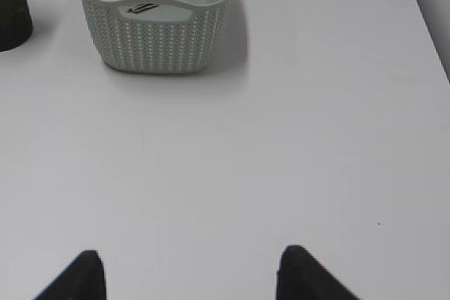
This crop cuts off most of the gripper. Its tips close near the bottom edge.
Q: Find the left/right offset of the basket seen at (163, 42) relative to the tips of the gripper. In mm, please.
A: Estimate: 23 millimeters left.
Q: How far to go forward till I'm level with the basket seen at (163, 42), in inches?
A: Something like 14.9 inches.
